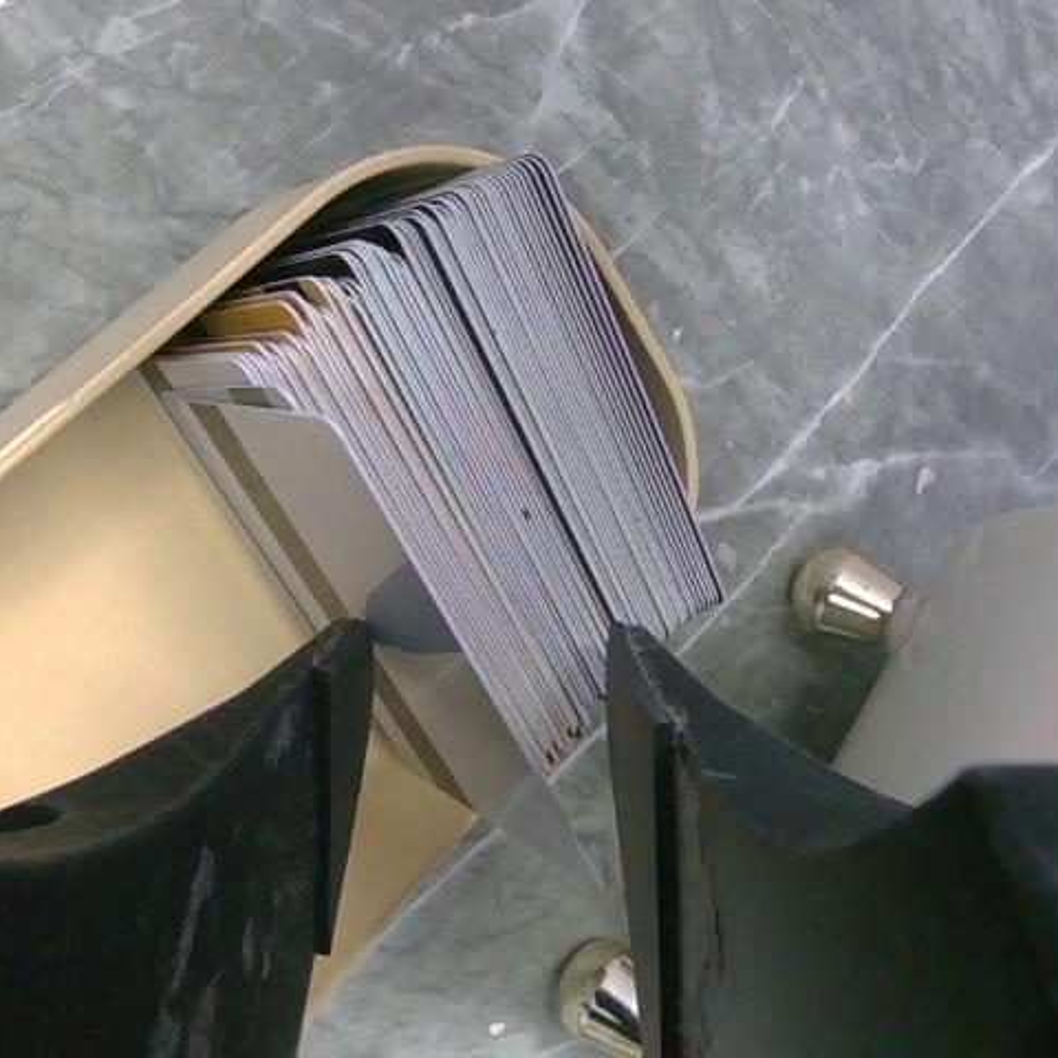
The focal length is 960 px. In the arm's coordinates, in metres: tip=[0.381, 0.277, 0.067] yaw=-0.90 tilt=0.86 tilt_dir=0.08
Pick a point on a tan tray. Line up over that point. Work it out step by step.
Tan tray: pixel (49, 605)
Going straight down, the gripper lands at: (487, 644)
Gap right in the picture ~ -0.055 m
Gap up in the picture ~ 0.003 m
Picture right, in the arm's axes = (cos(yaw), sin(yaw)) = (cos(-0.90), sin(-0.90)) = (0.622, -0.783)
Picture up, in the arm's axes = (-sin(yaw), cos(yaw)) = (0.783, 0.622)
Move = gap right * picture right + gap up * picture up = -0.055 * (0.622, -0.783) + 0.003 * (0.783, 0.622) = (-0.032, 0.045) m
Goal = tip + move = (0.381, 0.277) + (-0.032, 0.045) = (0.349, 0.322) m
Length of the move = sqrt((-0.032)**2 + 0.045**2) = 0.055 m
Lined up to begin with (within 0.02 m)? 0.055 >= 0.02, so no
